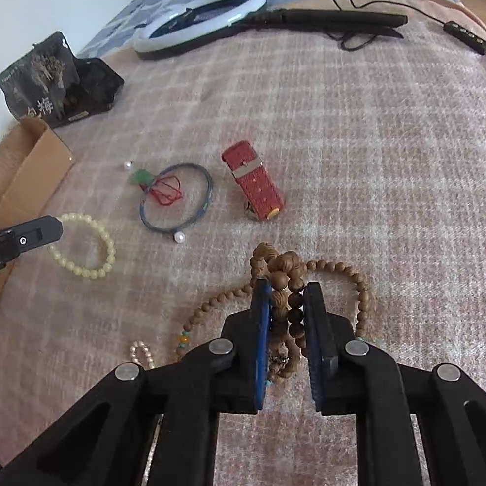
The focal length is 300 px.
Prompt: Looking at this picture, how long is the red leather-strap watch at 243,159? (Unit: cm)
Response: 5.4 cm

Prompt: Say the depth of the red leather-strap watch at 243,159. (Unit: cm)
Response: 18.8 cm

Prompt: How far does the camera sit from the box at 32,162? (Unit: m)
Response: 0.261 m

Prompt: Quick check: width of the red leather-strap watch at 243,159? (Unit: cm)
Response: 1.9 cm

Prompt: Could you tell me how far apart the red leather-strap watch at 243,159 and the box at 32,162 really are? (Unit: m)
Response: 0.277 m

